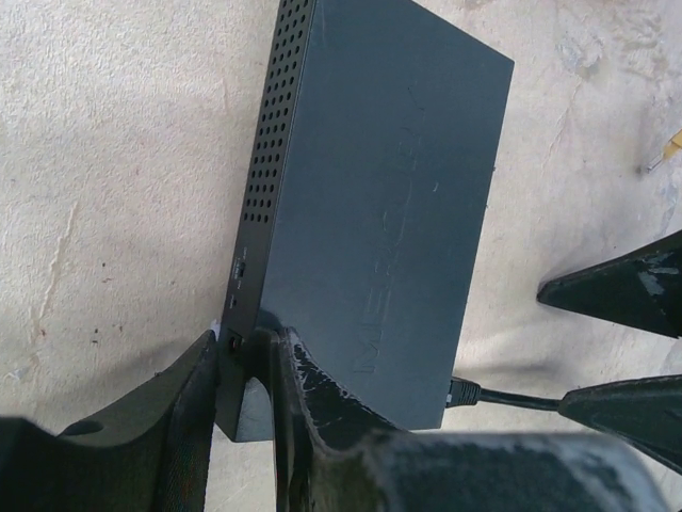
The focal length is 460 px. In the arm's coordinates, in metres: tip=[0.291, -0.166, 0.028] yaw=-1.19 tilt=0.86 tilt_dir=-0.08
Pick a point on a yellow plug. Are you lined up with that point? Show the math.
Yellow plug: at (674, 149)
Where the gripper would land, going straight down: (250, 335)
Offset right in the image ≈ 0.299 m
Offset up in the image ≈ 0.082 m
Image right, in the arm's axes = (cos(yaw), sin(yaw)) = (cos(-1.19), sin(-1.19)) = (0.372, -0.928)
Image up, in the arm's axes = (-sin(yaw), cos(yaw)) = (0.928, 0.372)
Move = offset right × image right + offset up × image up = 0.299 × (0.372, -0.928) + 0.082 × (0.928, 0.372) = (0.187, -0.247) m
Target = tip + move = (0.291, -0.166) + (0.187, -0.247) = (0.478, -0.413) m
Length of the move = √(0.187² + (-0.247)²) = 0.310 m
Lined up (within 0.02 m)? 0.310 ≥ 0.02, so no
